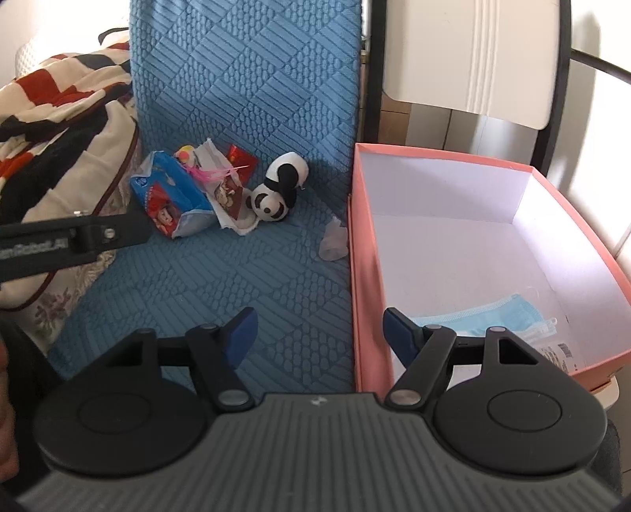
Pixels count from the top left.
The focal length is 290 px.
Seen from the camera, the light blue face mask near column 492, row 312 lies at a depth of 31.0 cm.
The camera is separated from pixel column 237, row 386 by 6.0 cm.
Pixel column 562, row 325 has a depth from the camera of 28.8 cm.
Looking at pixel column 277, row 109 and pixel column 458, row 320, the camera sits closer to pixel column 458, row 320.
